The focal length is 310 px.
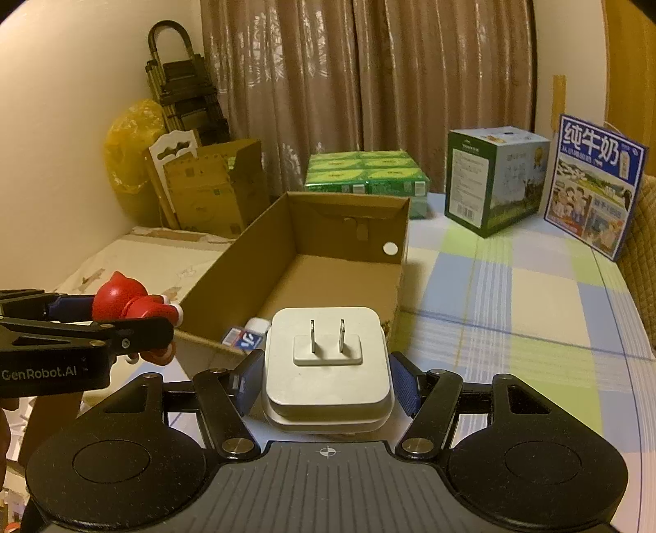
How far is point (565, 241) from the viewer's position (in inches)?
21.59

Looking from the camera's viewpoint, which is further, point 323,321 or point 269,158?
point 269,158

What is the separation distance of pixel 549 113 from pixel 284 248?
1180 mm

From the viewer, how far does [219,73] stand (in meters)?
1.571

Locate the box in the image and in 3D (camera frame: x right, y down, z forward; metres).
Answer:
(349,222), at (0.034, -0.102, 0.501)

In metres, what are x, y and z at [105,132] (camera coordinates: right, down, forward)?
(-1.160, -0.788, 1.137)

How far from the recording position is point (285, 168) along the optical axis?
1827mm

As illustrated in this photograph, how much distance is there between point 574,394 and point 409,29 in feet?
5.262

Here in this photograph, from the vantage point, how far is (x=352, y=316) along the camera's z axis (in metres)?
0.139

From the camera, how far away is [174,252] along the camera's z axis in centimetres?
120.8

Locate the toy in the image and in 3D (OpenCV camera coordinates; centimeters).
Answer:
(135, 308), at (-11.3, 1.4, 15.5)

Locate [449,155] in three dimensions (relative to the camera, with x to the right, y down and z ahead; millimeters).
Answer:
(254, -271, 572)

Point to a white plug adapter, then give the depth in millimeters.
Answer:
(326, 361), 118 millimeters

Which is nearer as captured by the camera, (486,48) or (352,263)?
(352,263)

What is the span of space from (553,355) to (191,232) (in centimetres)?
139.1

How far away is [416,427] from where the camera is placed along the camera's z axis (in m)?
0.064

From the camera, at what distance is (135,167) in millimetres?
1218

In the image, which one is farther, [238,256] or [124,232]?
[124,232]

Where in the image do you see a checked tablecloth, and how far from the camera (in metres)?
[513, 312], 0.416 metres

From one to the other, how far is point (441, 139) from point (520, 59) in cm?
62.8

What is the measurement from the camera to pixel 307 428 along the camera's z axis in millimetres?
108
